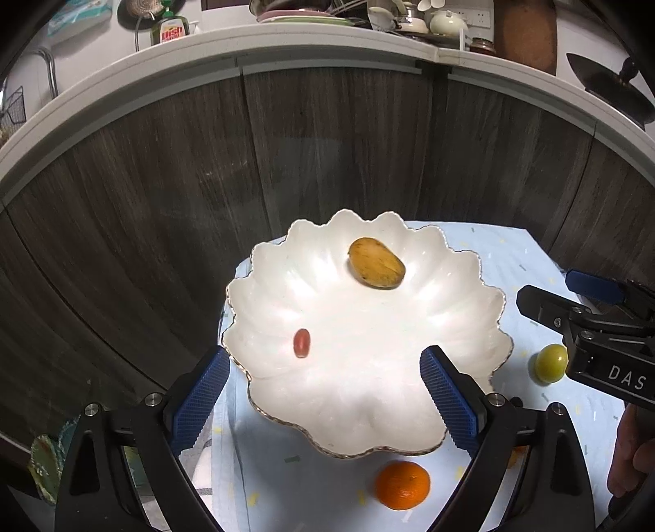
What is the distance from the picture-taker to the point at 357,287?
12.40 inches

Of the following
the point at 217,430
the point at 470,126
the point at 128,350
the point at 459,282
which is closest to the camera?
the point at 217,430

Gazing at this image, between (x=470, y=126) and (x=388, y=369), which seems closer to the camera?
(x=388, y=369)

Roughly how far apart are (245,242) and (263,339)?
0.232 m

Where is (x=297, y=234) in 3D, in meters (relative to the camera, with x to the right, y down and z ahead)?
(-0.033, -0.054, 0.306)

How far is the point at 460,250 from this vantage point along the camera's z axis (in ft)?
1.190

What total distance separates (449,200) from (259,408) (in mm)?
627

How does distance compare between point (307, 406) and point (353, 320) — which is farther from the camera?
point (353, 320)

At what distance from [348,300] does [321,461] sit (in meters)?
0.186

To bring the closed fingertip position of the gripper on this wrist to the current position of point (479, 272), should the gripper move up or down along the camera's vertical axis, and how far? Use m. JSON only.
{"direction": "up", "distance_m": 0.041}

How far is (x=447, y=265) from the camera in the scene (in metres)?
0.287

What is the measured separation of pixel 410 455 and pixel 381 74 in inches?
21.62

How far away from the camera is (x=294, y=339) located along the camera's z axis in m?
0.256

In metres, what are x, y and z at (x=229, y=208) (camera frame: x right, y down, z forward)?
(-0.149, -0.109, 0.367)

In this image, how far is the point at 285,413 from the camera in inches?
6.73

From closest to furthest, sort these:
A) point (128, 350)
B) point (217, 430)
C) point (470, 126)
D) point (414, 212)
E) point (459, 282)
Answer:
point (217, 430) → point (459, 282) → point (128, 350) → point (470, 126) → point (414, 212)

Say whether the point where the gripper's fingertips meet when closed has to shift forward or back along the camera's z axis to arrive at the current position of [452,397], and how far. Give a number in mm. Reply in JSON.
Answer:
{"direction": "back", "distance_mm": 54}

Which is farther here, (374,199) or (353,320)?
(374,199)

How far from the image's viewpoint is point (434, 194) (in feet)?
1.981

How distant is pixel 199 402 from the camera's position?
0.254 feet

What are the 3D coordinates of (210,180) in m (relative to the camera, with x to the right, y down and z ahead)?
(-0.165, -0.141, 0.320)

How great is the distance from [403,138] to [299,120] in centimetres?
26.9

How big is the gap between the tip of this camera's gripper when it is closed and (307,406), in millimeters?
106

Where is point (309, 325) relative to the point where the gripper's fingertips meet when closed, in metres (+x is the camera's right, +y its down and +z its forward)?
(-0.016, 0.019, 0.149)

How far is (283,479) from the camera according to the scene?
169 millimetres

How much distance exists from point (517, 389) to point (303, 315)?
273 mm

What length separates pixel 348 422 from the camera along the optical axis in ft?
0.640
